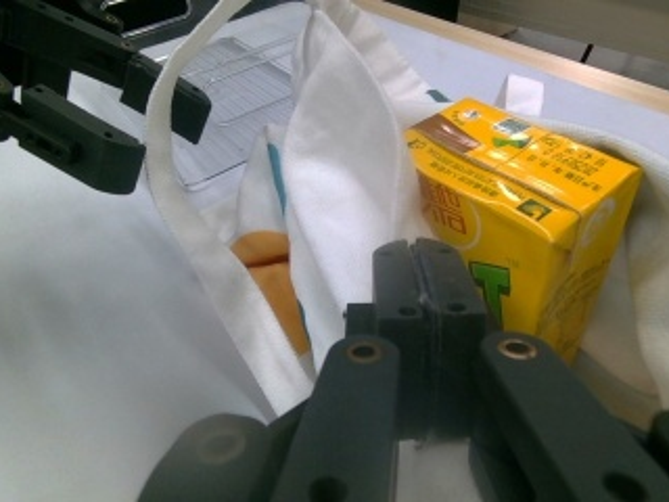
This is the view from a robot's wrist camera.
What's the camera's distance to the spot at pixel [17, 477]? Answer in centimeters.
20.6 cm
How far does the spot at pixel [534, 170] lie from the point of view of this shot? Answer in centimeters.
11.9 cm
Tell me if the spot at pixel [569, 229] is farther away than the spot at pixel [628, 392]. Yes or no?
No
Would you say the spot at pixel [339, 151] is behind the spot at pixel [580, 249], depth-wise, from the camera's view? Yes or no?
Yes
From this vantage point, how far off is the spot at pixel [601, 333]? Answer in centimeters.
16.5 cm
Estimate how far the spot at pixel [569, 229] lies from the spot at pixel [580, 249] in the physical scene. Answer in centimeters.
1.5 cm
